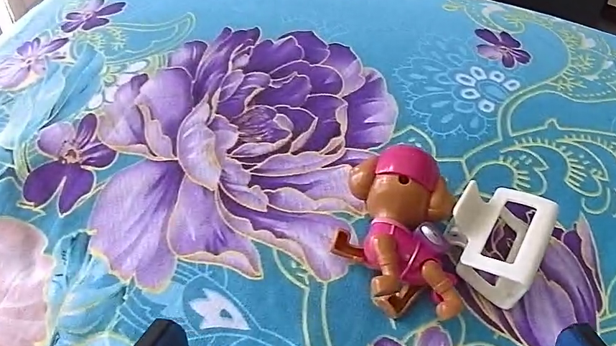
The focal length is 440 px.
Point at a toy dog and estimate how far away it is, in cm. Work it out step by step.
Position in the image: (401, 188)
Edge pixels: (386, 150), (401, 315)
Apparent span = sqrt((401 - 386)^2 + (315 - 150)^2) = 166 px
Physical span ≈ 7.6 cm
Distance from the camera = focal length * physical span / apparent span = 440 * 7.6 / 166 = 20.1 cm
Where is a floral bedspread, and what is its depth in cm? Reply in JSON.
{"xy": [154, 149], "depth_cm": 24.0}
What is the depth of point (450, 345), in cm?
18.6
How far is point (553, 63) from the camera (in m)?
0.306
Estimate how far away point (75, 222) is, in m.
0.207
